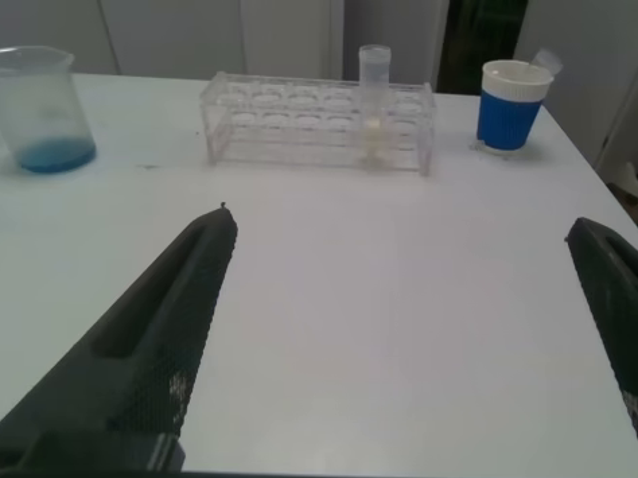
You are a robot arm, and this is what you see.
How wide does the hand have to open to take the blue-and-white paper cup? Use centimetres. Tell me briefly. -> Maybe 6.3 cm.
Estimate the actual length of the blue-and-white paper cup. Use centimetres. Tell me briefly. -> Probably 10.2 cm.
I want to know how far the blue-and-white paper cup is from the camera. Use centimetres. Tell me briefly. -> Depth: 46.1 cm.
